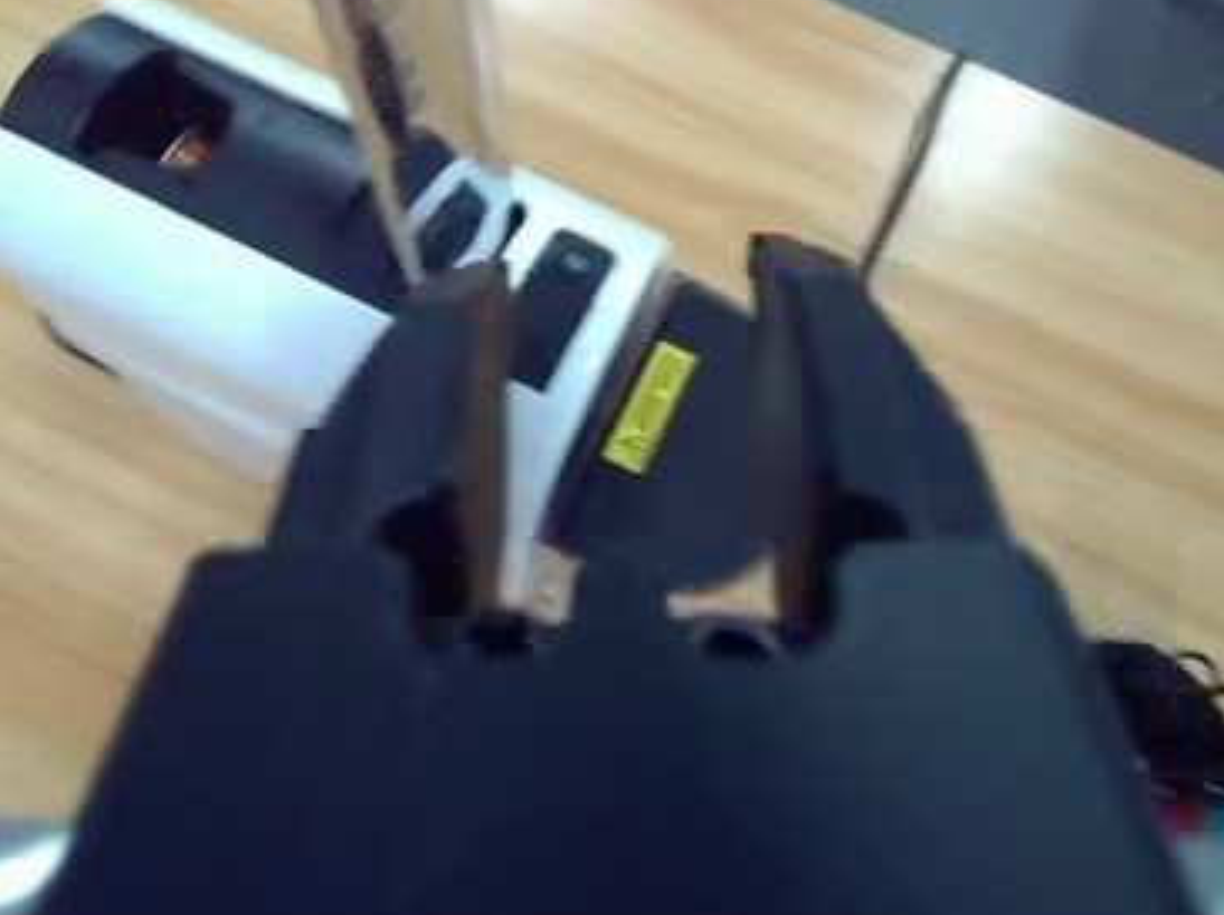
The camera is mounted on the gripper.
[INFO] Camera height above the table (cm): 46.7
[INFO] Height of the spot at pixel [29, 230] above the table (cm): 19.5
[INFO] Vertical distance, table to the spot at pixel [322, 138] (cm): 21.4
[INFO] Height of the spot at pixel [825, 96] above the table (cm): 0.0
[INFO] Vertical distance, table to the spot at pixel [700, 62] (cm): 0.0
